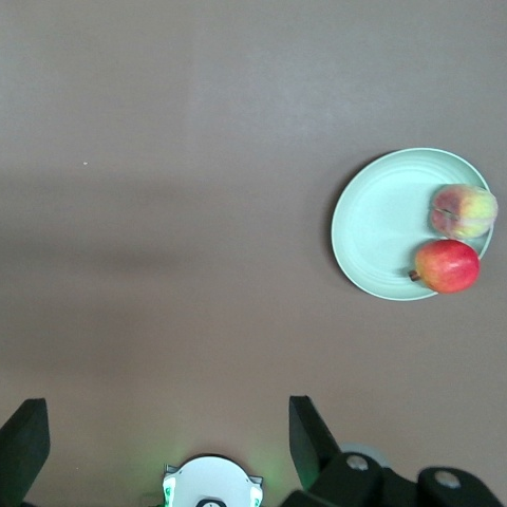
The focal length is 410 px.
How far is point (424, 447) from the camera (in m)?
0.708
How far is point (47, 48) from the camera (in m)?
0.584
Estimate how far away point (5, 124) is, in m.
0.620
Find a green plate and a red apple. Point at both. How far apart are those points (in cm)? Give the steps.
Green plate: pixel (379, 222), depth ≈ 60.6 cm
Red apple: pixel (448, 263), depth ≈ 55.3 cm
Gap in the image plane ≈ 9.3 cm
Depth gap = 60.6 − 55.3 = 5.3 cm
Straight-line distance = √(gap in the image plane² + depth gap²) = √(9.3² + 5.3²) = 10.7 cm
